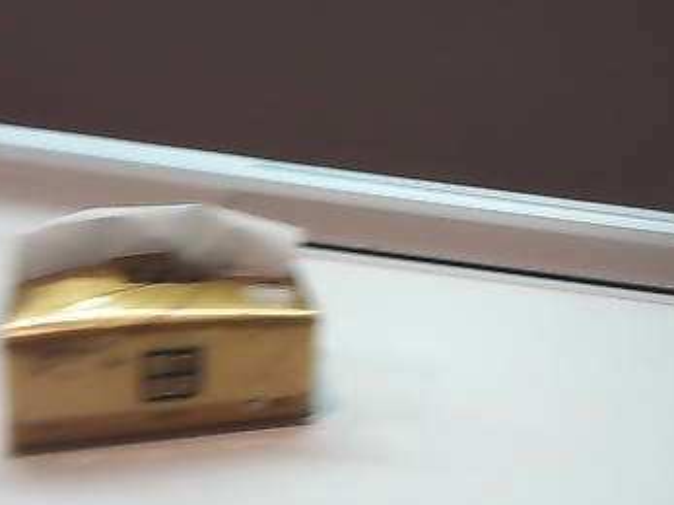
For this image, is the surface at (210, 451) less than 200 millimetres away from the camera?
no
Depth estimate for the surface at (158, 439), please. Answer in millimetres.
419
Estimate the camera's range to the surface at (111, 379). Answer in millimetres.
402
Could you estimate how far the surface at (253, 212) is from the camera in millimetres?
702
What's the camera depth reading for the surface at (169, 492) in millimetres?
385
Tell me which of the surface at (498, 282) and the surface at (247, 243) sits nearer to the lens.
surface at (247, 243)
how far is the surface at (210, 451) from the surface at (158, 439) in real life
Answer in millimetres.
26
